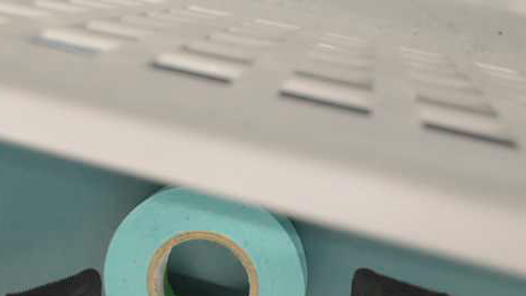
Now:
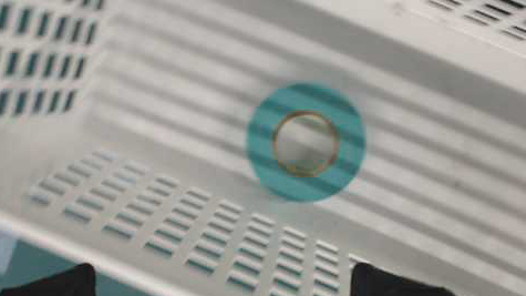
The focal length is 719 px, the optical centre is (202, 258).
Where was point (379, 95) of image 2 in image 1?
out of view
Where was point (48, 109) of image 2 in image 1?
out of view
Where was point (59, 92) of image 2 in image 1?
out of view
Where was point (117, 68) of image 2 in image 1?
out of view
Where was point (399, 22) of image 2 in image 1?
out of view
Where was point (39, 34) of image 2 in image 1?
out of view
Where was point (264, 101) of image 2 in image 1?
out of view
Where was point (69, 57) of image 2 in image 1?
out of view
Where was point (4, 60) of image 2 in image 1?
out of view
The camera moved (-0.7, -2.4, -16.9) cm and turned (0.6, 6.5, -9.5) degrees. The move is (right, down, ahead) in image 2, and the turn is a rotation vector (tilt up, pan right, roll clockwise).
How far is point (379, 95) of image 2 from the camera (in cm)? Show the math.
Match in image 1: out of view, so can't triangulate
Depth ~ 32.1 cm
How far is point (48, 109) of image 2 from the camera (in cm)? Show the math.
Match in image 1: out of view, so can't triangulate
Depth ~ 30.5 cm
